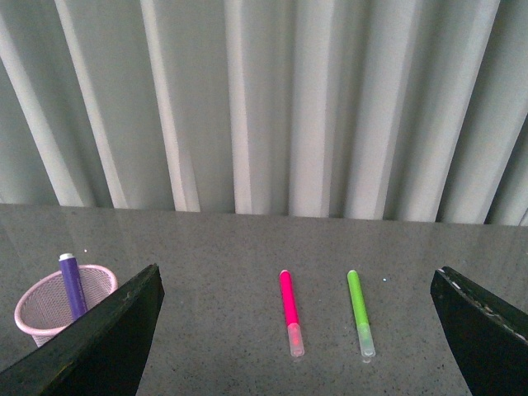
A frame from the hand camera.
What depth would a depth sensor at the camera report for the green marker @ [358, 303], in inches?
17.0 inches.
What is the current distance between the fingertips and the purple pen @ [67, 260], in inches?
12.9 inches.
To point the jaws dead-on at the green marker @ [358, 303], how much should they move horizontally and vertically in the gripper's own frame, in inches?
Right 4.5 inches, down 10.3 inches.
Up-down offset from the TCP line to the pink pen @ [286, 286], per the wrist camera, in inches?
Down 10.3 inches.
What's the remaining forward stroke to the pink pen @ [286, 286], in inches?
10.3 inches.
